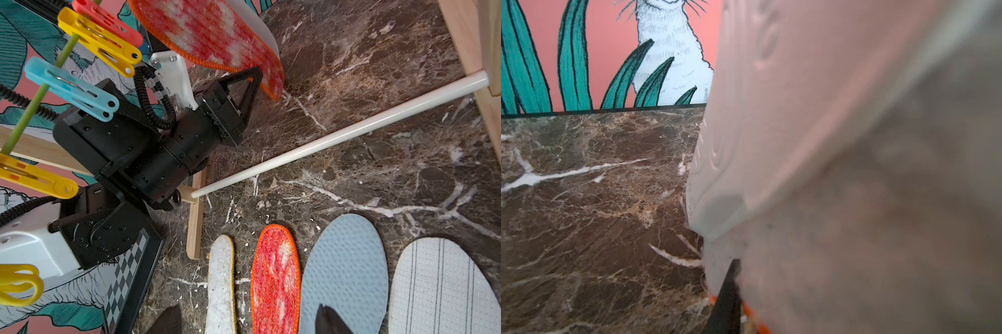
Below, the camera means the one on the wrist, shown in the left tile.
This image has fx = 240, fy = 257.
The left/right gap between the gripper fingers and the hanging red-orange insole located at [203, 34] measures 4.7 cm left.
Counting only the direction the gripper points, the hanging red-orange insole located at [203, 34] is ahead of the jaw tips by 23.1 cm.
